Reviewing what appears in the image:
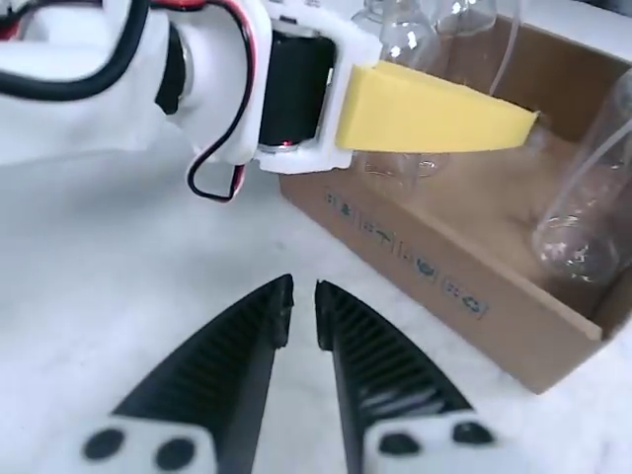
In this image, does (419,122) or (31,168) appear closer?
(419,122)

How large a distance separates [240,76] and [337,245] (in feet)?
0.419

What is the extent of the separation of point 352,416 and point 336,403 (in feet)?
0.332

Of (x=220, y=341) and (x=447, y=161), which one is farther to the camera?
(x=447, y=161)

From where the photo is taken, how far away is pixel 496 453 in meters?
0.073

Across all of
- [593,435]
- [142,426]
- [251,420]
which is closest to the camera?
[142,426]

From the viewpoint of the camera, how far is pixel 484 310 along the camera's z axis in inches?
6.71

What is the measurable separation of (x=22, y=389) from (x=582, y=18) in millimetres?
473

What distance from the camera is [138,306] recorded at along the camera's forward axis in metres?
0.209

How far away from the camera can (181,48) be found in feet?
0.381

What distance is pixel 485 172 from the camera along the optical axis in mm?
252

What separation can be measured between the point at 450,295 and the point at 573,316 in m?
0.049

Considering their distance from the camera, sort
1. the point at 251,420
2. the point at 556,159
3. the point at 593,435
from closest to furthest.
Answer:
the point at 251,420, the point at 593,435, the point at 556,159

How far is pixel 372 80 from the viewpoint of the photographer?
117 mm

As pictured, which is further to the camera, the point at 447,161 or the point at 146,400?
the point at 447,161

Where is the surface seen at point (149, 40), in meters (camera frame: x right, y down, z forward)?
(-0.039, -0.044, 0.101)

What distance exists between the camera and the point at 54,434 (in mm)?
173

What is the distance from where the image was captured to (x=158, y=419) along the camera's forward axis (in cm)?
8.0

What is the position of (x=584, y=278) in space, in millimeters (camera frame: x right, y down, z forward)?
(119, 19, 205)

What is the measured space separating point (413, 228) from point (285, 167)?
6.1 centimetres

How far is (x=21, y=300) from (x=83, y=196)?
2.76 inches

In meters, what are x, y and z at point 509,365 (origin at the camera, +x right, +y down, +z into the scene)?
(0.075, 0.053, 0.183)

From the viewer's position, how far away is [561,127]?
255 millimetres
